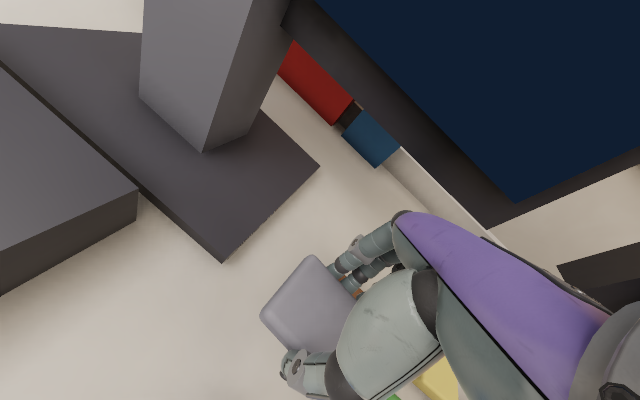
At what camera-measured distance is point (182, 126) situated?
0.801ft

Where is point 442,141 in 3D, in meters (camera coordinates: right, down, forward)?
(0.104, -0.050, 0.191)

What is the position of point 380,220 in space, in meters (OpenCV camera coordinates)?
(0.112, 0.038, 0.418)

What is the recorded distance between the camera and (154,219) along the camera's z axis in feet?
0.673

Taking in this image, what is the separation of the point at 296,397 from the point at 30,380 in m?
0.171

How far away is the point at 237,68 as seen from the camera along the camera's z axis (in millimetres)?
194

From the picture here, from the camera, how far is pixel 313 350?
5.36 inches

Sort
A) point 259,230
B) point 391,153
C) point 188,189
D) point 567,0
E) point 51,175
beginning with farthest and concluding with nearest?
point 391,153
point 259,230
point 188,189
point 51,175
point 567,0

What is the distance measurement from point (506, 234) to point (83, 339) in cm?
147.4

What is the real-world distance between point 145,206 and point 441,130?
269mm

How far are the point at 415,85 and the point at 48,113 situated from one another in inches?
10.19

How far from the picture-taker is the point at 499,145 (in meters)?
0.160

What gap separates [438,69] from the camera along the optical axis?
6.00 inches

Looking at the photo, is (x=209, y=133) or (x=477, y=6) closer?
(x=477, y=6)

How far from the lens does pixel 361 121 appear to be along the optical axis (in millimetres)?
481

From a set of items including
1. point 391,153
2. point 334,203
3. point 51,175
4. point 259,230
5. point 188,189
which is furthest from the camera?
point 391,153

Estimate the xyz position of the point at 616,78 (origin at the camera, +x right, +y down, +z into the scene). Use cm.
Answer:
(16.2, -6.7, 12.4)

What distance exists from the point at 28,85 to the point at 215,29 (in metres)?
0.173

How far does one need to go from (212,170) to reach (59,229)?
0.132 meters

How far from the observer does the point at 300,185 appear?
0.321 meters

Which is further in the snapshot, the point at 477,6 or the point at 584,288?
the point at 584,288

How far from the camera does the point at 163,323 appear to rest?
0.170 m

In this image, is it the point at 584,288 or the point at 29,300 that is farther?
the point at 584,288
